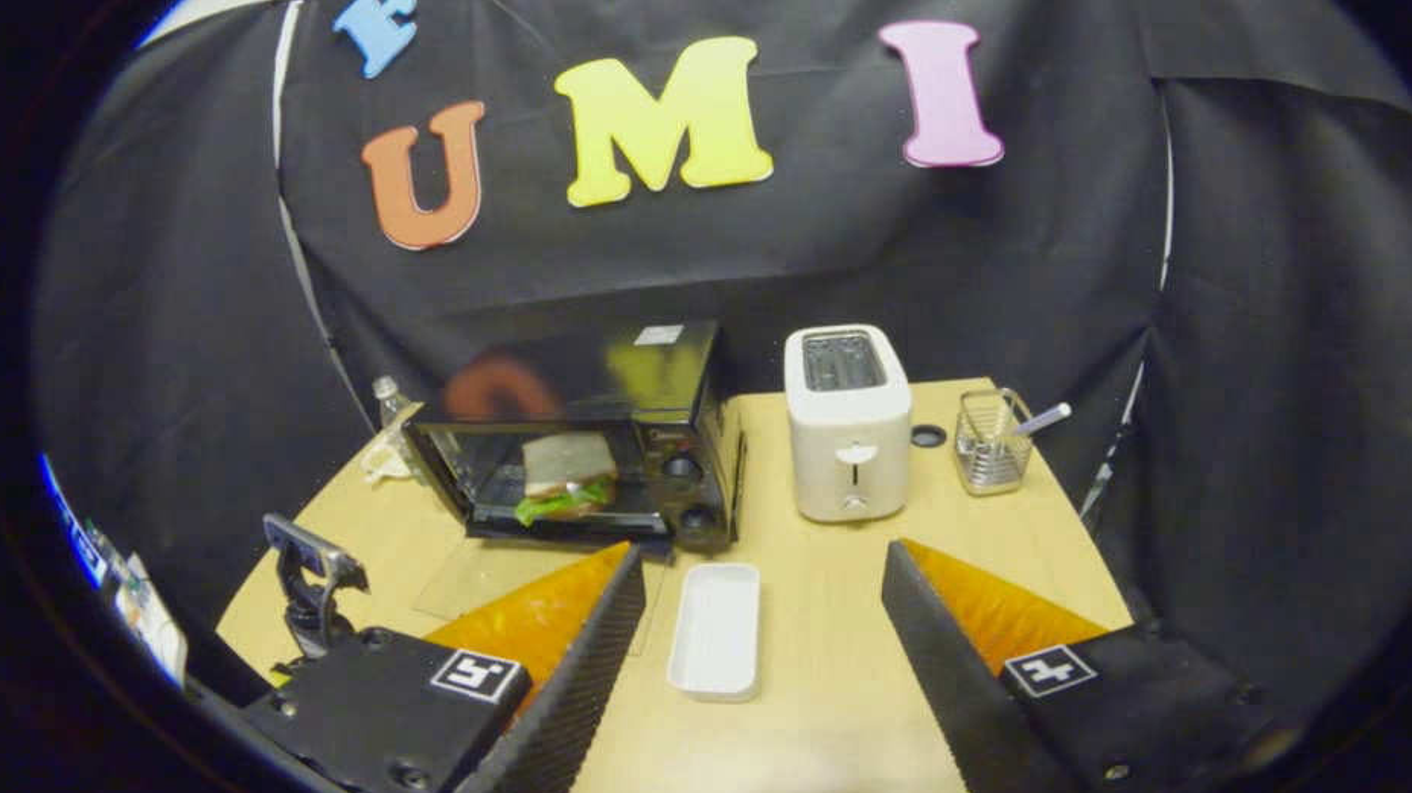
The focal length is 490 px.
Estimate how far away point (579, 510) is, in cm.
49.9
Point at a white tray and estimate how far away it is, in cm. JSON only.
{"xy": [713, 650], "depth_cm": 36.3}
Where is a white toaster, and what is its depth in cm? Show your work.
Location: (849, 399)
Edge pixels: (791, 428), (910, 417)
Apparent span = sqrt((910 - 791)**2 + (428 - 417)**2) = 120 px
True span ~ 11.6 cm
Depth = focal length * true span / apparent span = 490 * 11.6 / 120 = 47.4 cm
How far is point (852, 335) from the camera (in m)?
0.590
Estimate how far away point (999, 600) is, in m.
0.094
